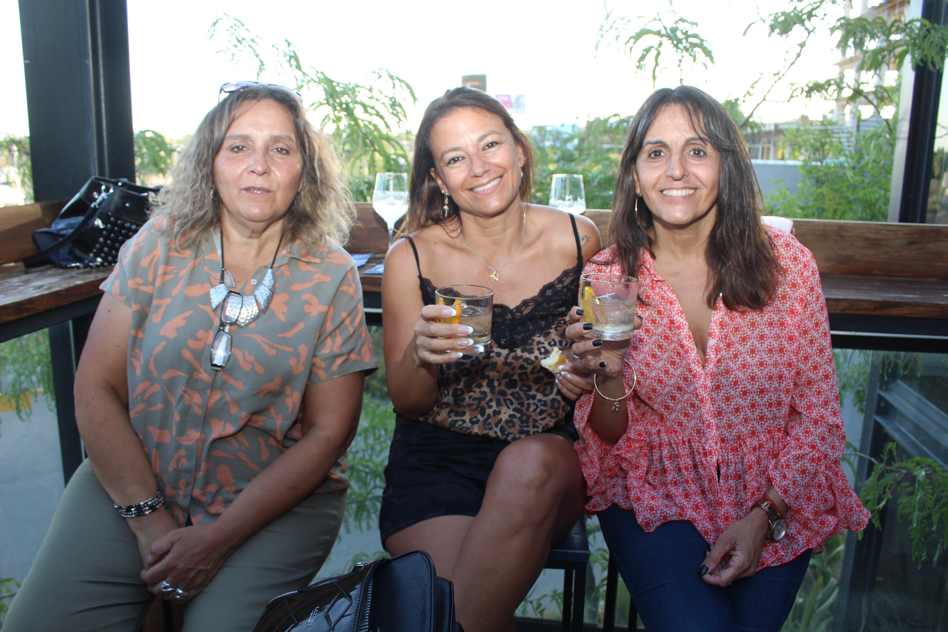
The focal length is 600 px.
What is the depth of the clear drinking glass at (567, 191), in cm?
252.1
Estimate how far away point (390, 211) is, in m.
2.566
